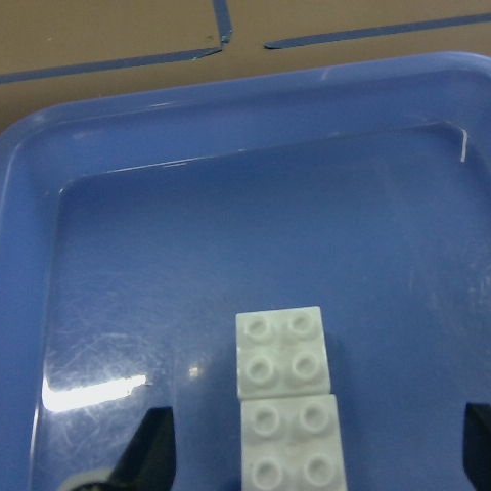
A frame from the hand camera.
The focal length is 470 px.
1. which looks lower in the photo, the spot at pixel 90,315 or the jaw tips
The jaw tips
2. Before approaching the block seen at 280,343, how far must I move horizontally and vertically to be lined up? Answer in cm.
Left 1.2cm / up 2.2cm
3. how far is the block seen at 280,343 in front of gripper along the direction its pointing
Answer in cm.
1.4cm
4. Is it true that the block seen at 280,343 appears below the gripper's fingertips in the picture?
No
